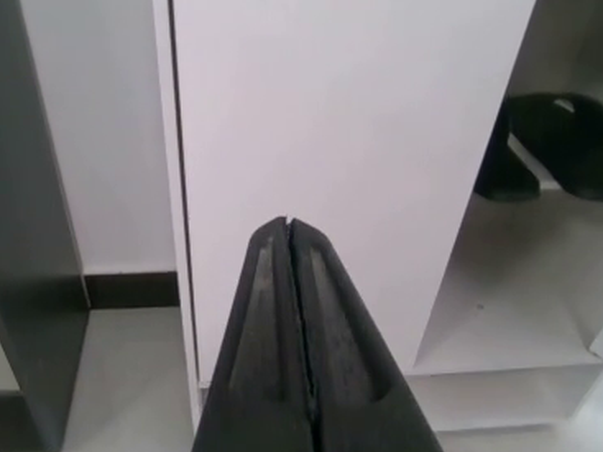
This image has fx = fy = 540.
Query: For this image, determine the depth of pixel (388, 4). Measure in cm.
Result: 38
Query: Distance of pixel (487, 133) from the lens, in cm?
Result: 45
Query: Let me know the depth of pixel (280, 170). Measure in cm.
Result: 44
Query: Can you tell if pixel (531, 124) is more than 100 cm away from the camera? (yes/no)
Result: No.
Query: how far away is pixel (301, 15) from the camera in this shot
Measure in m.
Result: 0.37
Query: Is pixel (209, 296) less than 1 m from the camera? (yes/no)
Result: Yes.
